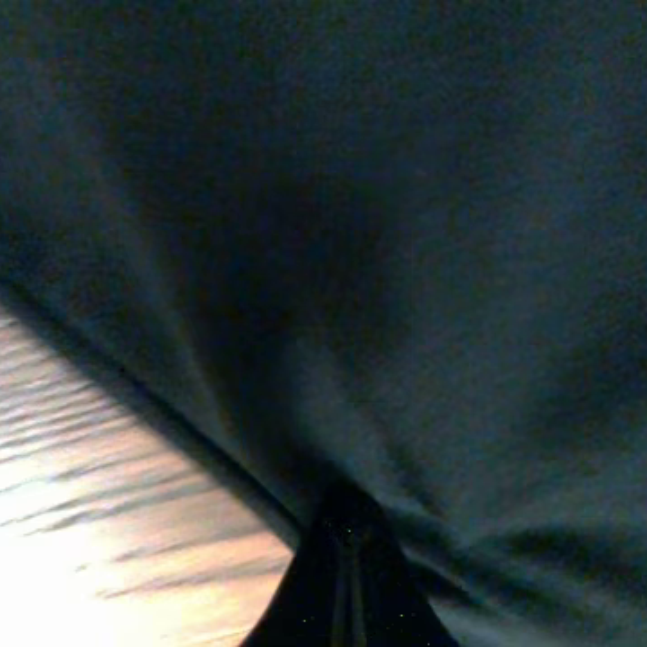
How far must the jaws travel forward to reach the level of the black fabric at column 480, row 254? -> Approximately 1.7 centimetres.
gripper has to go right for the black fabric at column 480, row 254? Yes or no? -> Yes.
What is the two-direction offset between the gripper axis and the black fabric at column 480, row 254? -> 2.1 centimetres to the right, then 4.2 centimetres up.
